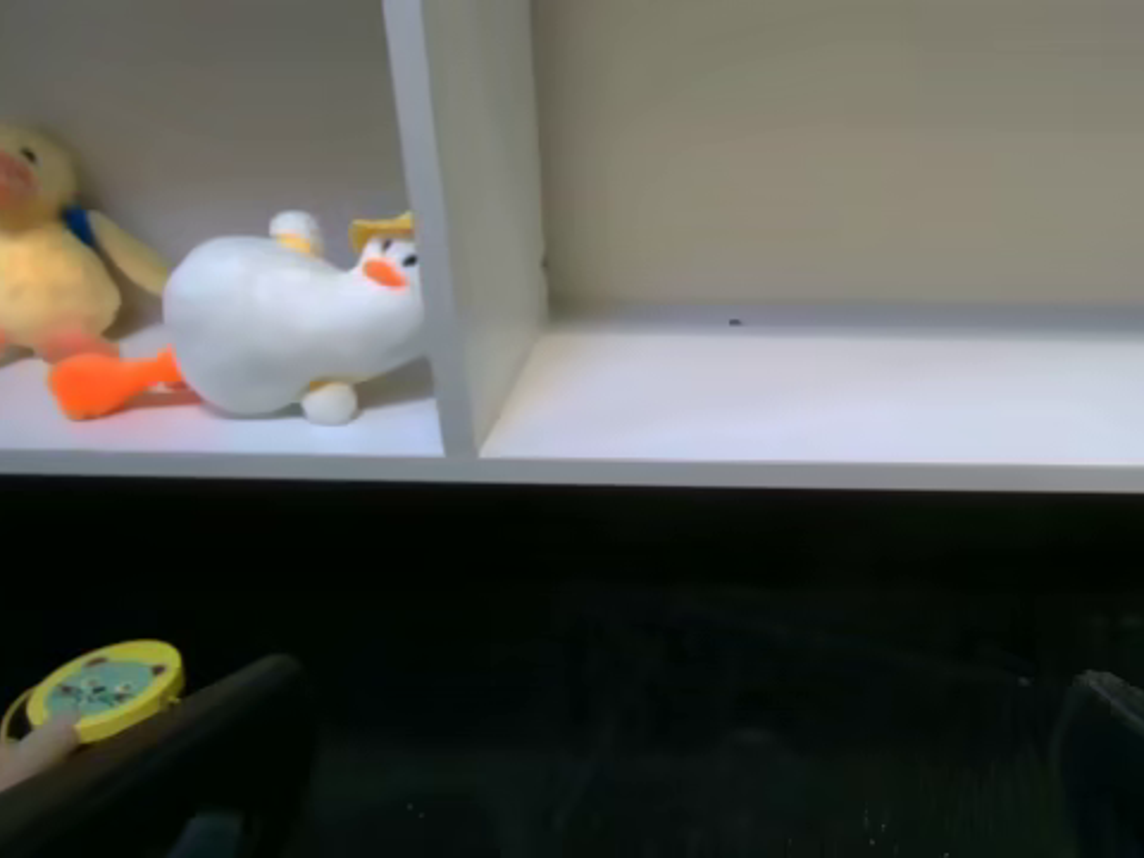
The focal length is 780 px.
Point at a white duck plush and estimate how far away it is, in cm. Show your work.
Location: (291, 325)
Endpoints: (235, 414), (239, 237)
Apparent size = √((239 - 235)² + (414 - 237)²) = 177 px
Physical size ≈ 7.2 cm
Distance = focal length · physical size / apparent size = 780 · 7.2 / 177 = 31.7 cm
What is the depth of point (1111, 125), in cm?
42.8
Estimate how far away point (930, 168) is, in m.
0.44
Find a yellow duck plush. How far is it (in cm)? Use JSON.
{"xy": [36, 289], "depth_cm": 35.9}
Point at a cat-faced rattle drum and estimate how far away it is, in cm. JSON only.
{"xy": [115, 687], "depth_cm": 29.4}
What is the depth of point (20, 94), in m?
0.39
